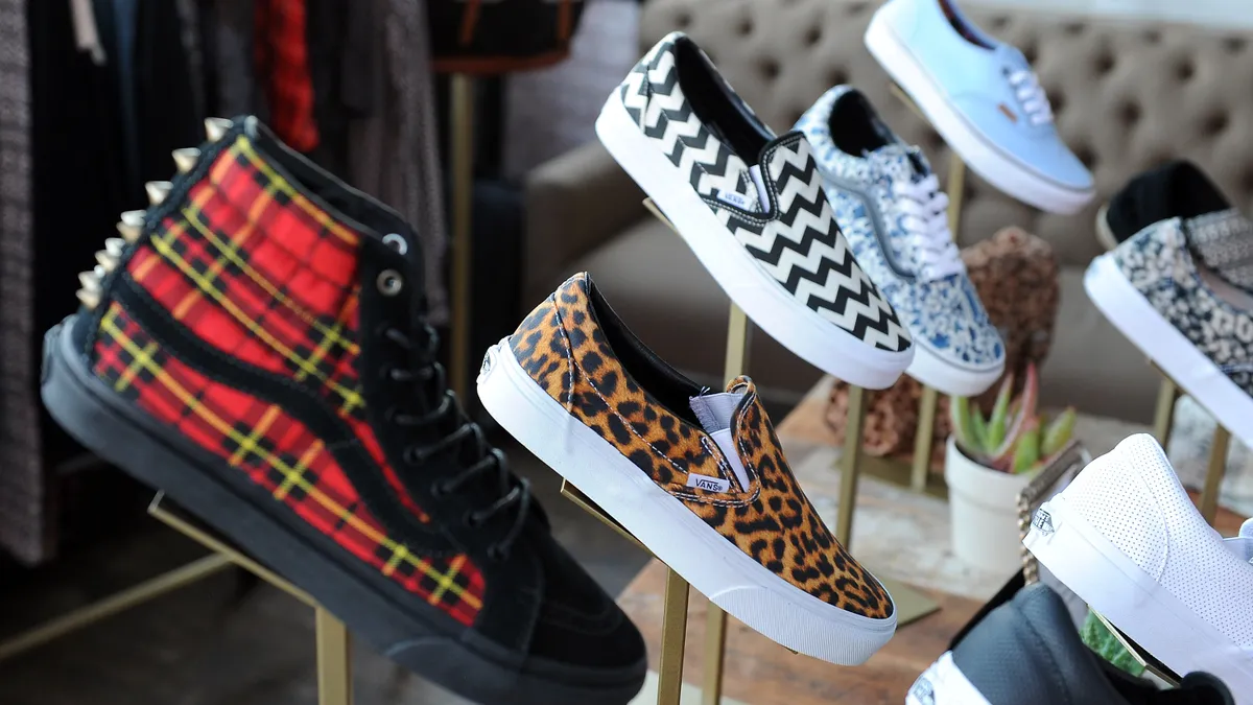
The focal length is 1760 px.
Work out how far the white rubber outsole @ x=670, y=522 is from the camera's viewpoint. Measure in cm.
~95.2 cm
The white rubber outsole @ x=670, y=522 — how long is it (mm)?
~260 mm
